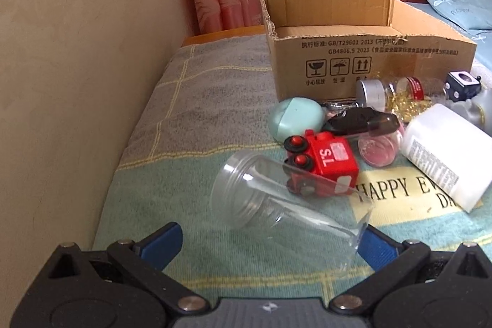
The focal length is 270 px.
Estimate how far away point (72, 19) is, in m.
0.17
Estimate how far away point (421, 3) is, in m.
1.02
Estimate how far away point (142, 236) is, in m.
0.18
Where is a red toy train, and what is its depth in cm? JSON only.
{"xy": [322, 165], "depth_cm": 18.3}
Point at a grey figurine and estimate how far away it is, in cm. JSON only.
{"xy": [486, 108], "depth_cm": 19.4}
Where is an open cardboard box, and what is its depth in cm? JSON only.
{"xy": [362, 40], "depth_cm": 22.5}
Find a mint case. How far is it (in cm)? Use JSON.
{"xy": [296, 117], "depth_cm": 23.3}
